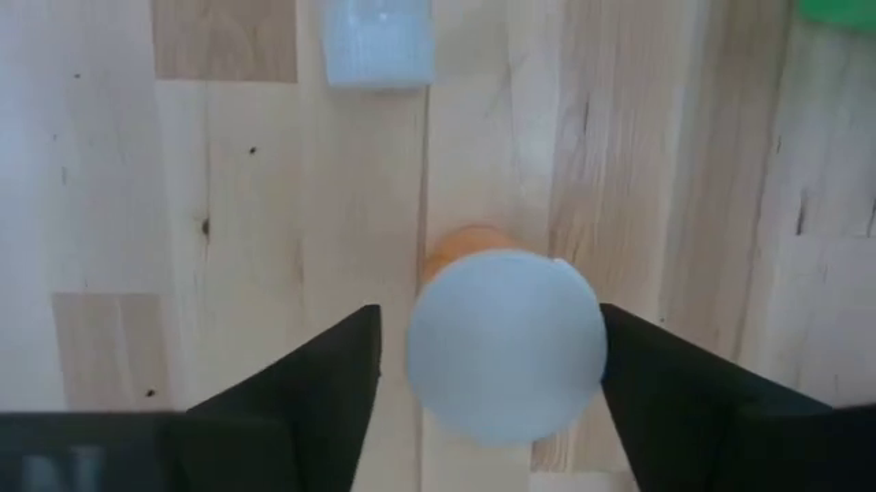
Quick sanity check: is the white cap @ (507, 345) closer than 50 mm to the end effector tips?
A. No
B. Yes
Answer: B
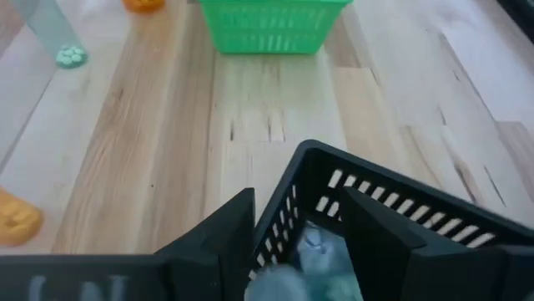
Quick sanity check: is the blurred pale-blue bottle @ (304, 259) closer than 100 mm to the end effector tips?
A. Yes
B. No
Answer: A
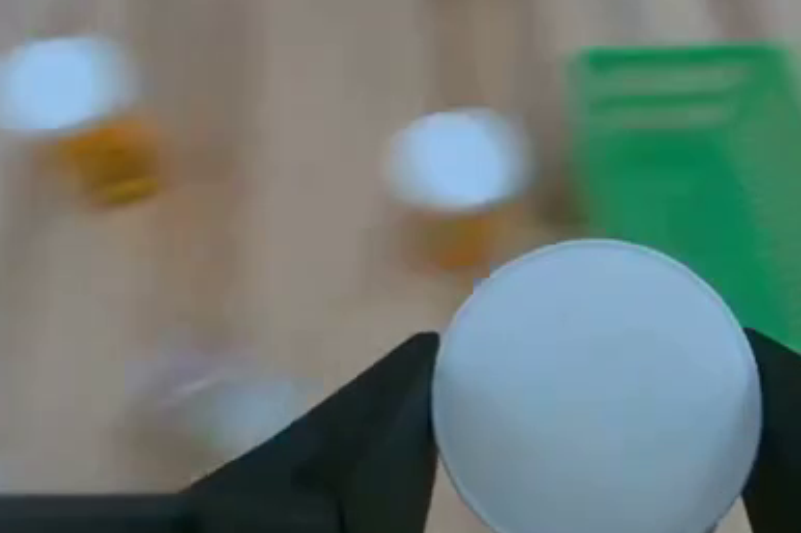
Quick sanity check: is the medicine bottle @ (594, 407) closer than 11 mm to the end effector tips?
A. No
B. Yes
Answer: A
